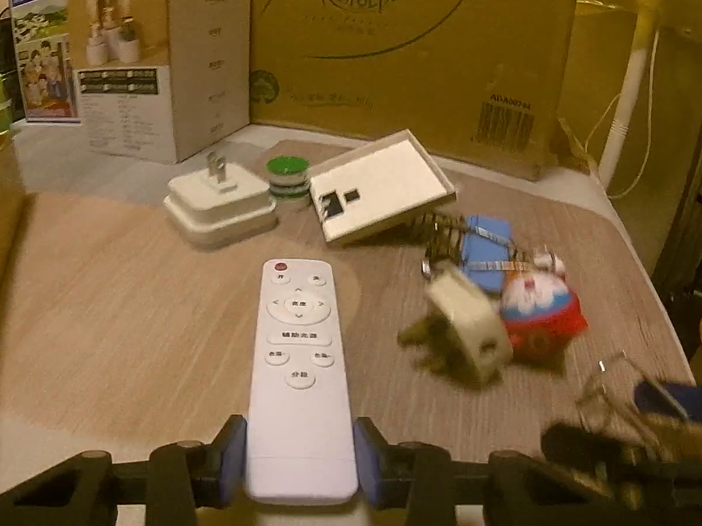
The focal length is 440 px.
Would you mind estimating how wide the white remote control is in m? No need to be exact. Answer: 0.03 m
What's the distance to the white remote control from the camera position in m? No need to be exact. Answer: 0.16 m
